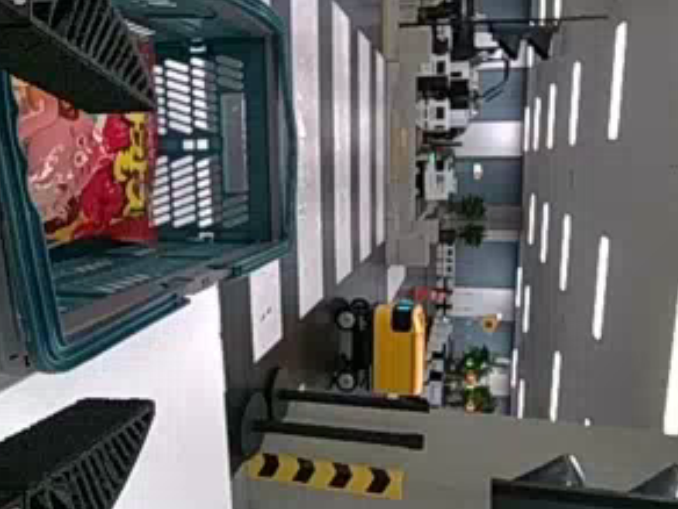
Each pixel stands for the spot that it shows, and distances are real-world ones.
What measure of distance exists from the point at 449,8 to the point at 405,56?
2402 mm

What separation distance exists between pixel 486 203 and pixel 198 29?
488.11 inches

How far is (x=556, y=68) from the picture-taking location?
937.1cm

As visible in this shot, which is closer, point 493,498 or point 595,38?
point 493,498

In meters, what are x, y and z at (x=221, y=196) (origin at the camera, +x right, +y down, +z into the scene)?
(-0.110, -0.055, 0.476)

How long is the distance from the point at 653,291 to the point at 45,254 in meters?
5.088

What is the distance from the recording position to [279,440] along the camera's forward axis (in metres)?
2.689

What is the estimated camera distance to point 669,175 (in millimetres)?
4126

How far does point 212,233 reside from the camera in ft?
1.561

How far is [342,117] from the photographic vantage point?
423.4 centimetres

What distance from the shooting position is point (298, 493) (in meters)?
2.524

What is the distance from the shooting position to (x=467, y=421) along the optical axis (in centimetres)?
294.1

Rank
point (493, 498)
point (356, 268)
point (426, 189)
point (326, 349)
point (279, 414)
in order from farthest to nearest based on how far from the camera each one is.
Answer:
point (426, 189) → point (356, 268) → point (326, 349) → point (279, 414) → point (493, 498)

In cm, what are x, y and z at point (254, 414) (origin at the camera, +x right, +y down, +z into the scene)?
(-42.9, 81.4, 255.4)

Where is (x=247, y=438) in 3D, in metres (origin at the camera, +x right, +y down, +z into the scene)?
(-0.456, 0.915, 2.504)

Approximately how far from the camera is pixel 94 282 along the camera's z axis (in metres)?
0.310

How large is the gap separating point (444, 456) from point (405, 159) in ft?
17.528

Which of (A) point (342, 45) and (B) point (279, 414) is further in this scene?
(A) point (342, 45)

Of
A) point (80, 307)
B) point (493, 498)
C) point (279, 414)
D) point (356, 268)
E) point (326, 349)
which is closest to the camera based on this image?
point (80, 307)

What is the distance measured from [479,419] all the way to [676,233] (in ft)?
7.824

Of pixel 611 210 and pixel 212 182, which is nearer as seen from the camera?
pixel 212 182

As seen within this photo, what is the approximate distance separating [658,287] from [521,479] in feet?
11.036

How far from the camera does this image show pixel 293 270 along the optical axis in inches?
125.10
